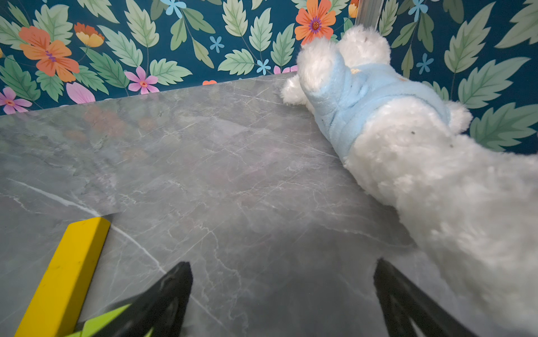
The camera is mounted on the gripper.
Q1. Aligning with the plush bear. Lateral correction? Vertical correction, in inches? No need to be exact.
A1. 4in right; 1in up.

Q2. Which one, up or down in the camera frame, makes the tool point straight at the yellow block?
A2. Down.

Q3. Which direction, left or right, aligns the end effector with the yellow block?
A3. Left.

